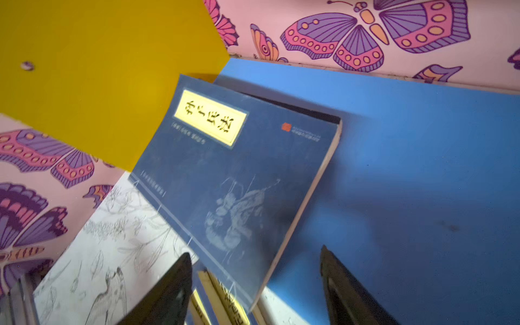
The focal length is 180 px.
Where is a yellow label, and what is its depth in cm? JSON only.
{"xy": [210, 116], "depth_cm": 18.2}
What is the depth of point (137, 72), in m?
0.186
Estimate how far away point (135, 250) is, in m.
0.361
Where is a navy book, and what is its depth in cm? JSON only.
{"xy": [235, 158], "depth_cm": 15.6}
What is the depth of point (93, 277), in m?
0.368
